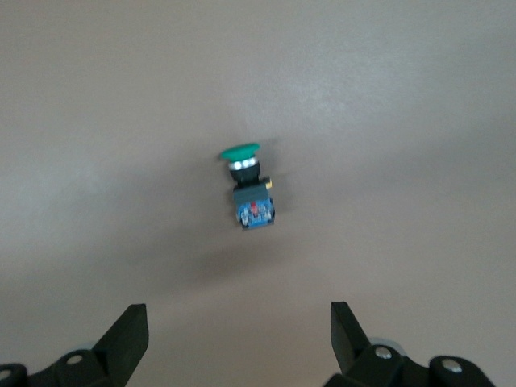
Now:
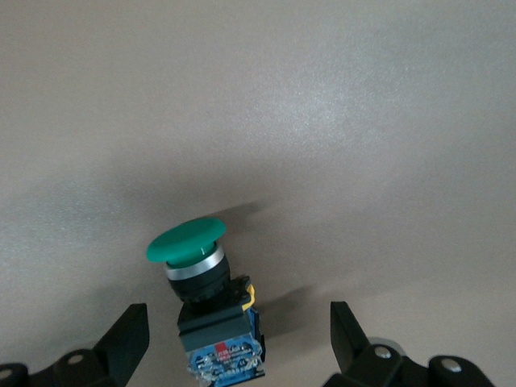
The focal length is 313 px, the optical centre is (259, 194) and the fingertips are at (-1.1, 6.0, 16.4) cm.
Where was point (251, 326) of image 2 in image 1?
[269, 197]
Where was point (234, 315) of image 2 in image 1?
[261, 188]
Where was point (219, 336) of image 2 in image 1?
[253, 198]
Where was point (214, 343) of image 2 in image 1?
[250, 202]
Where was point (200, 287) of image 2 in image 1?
[245, 174]
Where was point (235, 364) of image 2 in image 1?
[260, 216]
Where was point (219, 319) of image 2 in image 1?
[253, 190]
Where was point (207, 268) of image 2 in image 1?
[249, 165]
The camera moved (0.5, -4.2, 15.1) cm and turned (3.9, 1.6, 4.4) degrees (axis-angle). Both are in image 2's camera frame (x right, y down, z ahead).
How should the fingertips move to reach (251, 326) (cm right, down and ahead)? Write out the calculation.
Match in image 1: (269, 197)
Lens distortion: small
With the camera's turn undone = (269, 197) rotated by (-3.9, -1.6, -4.4) degrees = (261, 218)
Shift in y = 218 - 326 = -108 px
Pixels from centre = 218 - 194 = 24 px
Depth = (focal length * move down - pixels from centre * move ahead) / shift = (313 * (-4.2) - 24 * 15.1) / (-108) = (-1314.6 - 362.4) / (-108) = -1677 / (-108) = 15.5 cm
Right of the camera = (x - centre x) * depth / focal length = (251 - 259) * 15.5 / 313 = -0.4 cm
Down from the camera = (y - centre y) * depth / focal length = (326 - 194) * 15.5 / 313 = 6.5 cm
From the fingertips = (right, down, depth) - fingertips = (-0.4, 6.5, 15.5) - (-1.1, 6.0, 16.4) = (0.7, 0.5, -0.9) cm
Between the fingers? yes
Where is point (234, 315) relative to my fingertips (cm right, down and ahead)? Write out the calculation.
Match in image 1: (261, 188)
Lens distortion: small
With the camera's turn undone = (261, 188) rotated by (-3.9, -1.6, -4.4) degrees = (253, 209)
Shift in y = 209 - 315 = -106 px
Pixels from centre = 209 - 194 = 15 px
Depth = (focal length * move down - pixels from centre * move ahead) / shift = (313 * (-4.2) - 15 * 15.1) / (-106) = (-1314.6 - 226.5) / (-106) = -1541.1 / (-106) = 14.5 cm
Right of the camera = (x - centre x) * depth / focal length = (234 - 259) * 14.5 / 313 = -1.2 cm
Down from the camera = (y - centre y) * depth / focal length = (315 - 194) * 14.5 / 313 = 5.6 cm
From the fingertips = (right, down, depth) - fingertips = (-1.2, 5.6, 14.5) - (-1.1, 6.0, 16.4) = (-0.1, -0.4, -1.9) cm
Between the fingers? yes
